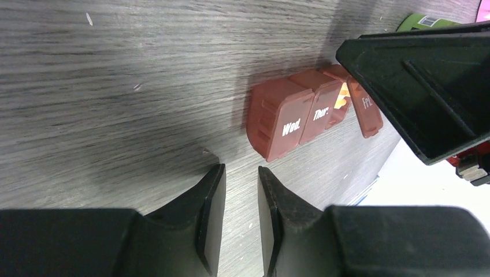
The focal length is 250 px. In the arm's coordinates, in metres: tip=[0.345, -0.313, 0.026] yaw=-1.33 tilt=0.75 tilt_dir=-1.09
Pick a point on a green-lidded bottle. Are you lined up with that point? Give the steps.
Green-lidded bottle: pixel (419, 21)
Spot straight below the gripper: (230, 161)
Gap right in the image ~ 0.195 m
Gap up in the image ~ 0.050 m
Image right, in the arm's axes = (cos(yaw), sin(yaw)) = (cos(-1.33), sin(-1.33)) = (0.238, -0.971)
Image up, in the arm's axes = (-sin(yaw), cos(yaw)) = (0.971, 0.238)
Move = gap right * image right + gap up * image up = 0.195 * (0.238, -0.971) + 0.050 * (0.971, 0.238) = (0.095, -0.177) m
Target = tip + move = (0.345, -0.313) + (0.095, -0.177) = (0.440, -0.490) m
Length of the move = sqrt(0.095**2 + (-0.177)**2) = 0.201 m
Lined up (within 0.02 m)? 0.201 >= 0.02, so no
